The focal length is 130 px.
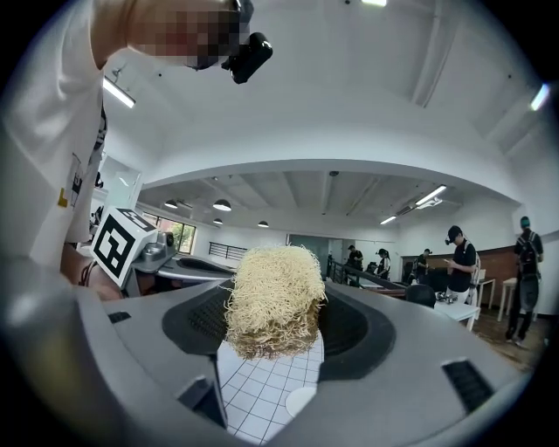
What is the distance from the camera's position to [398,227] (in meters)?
3.386

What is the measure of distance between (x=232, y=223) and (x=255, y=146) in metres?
4.508

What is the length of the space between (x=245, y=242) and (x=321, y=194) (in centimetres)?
328.6

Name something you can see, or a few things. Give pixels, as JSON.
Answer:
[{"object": "small round white plate", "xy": [301, 401]}]

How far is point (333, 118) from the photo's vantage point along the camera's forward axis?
3.431ft

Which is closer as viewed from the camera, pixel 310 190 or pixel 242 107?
pixel 242 107

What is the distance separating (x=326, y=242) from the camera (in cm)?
443.8

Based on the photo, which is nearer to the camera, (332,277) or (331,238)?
(332,277)

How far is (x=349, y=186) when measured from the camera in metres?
2.995

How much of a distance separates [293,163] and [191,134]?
166.3 cm

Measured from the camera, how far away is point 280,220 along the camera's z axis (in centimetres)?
482.4

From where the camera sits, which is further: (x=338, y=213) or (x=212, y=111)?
(x=338, y=213)

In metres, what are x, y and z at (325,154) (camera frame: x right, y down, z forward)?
(0.386, -0.533, 1.001)

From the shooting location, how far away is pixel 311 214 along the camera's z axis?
4578 mm

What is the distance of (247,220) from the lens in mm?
5154

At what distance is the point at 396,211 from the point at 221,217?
20.779 ft

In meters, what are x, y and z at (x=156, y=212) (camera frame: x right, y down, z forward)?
(-4.710, -0.206, 3.988)

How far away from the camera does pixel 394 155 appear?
0.838 metres
